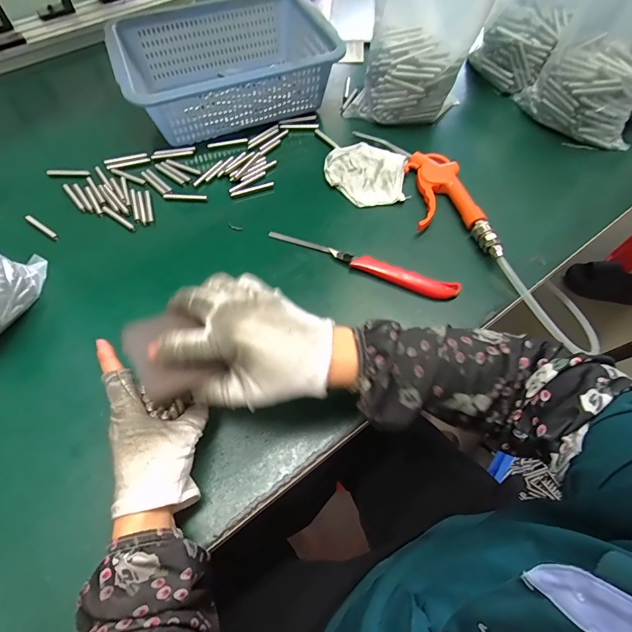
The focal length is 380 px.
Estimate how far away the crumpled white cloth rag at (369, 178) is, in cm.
50.9
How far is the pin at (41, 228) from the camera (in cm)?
47.2
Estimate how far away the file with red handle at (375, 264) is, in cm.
43.0
